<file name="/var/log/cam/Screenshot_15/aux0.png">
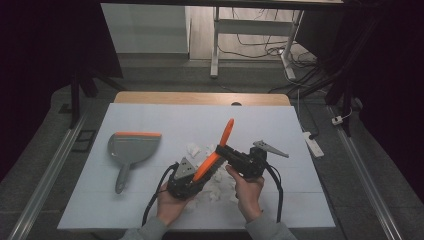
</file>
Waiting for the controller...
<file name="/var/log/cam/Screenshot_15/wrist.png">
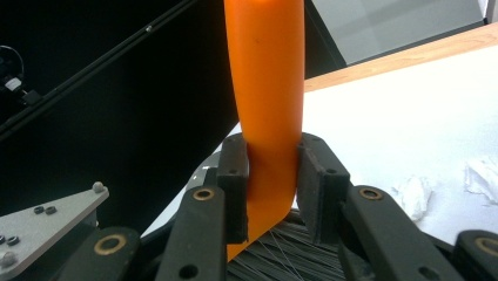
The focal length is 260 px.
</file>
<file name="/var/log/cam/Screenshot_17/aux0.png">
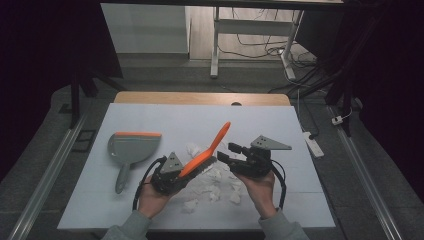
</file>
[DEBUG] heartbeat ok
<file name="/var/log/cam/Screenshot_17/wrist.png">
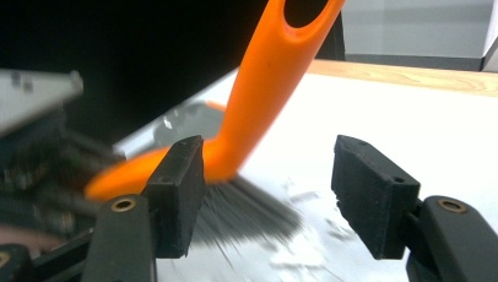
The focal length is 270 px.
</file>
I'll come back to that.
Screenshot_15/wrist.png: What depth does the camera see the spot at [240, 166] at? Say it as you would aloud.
eight centimetres

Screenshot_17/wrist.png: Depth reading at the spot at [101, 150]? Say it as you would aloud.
twenty centimetres

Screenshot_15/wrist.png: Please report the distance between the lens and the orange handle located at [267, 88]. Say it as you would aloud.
nine centimetres

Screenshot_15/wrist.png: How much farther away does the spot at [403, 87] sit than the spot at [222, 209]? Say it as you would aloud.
twenty-seven centimetres

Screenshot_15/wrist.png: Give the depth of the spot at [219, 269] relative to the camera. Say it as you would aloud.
five centimetres

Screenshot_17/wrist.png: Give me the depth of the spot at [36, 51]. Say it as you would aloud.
seventy-one centimetres

